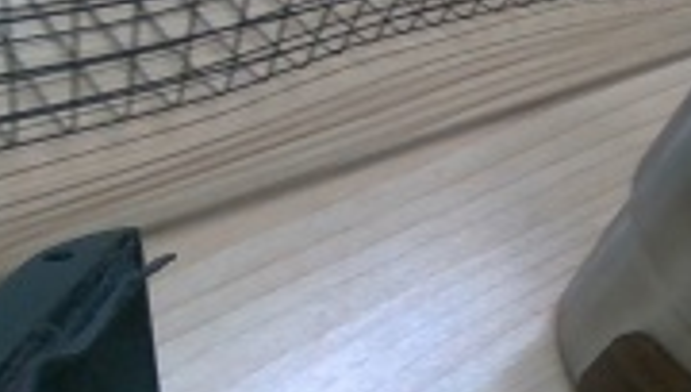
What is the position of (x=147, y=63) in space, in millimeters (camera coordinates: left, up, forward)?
(52, 34, 231)

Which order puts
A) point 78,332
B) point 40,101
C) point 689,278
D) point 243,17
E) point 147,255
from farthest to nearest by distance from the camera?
point 243,17, point 40,101, point 147,255, point 689,278, point 78,332

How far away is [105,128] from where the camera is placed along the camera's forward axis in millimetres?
213

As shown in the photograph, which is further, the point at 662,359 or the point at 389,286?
the point at 389,286

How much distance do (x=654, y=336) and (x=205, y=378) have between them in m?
0.093

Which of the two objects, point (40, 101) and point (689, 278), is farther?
point (40, 101)

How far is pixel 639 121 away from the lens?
0.269 meters

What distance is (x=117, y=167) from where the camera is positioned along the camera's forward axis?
206 millimetres

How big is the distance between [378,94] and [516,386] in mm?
97

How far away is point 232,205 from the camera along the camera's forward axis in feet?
0.677

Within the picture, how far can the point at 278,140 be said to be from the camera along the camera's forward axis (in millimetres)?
225

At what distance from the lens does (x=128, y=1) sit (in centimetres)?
24.7

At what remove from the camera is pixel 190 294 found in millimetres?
187

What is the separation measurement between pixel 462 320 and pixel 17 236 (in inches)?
4.03

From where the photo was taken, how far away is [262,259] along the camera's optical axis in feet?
0.650

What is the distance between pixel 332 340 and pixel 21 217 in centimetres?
7.4

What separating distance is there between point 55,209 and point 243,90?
0.063 metres

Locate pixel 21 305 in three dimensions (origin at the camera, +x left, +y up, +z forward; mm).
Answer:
(32, -11, 85)

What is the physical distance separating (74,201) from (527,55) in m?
0.154

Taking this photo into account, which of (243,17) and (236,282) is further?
(243,17)

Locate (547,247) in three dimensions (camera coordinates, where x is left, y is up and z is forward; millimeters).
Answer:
(-55, -14, 222)

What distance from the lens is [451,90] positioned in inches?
10.07

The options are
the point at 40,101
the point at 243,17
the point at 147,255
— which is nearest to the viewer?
the point at 147,255
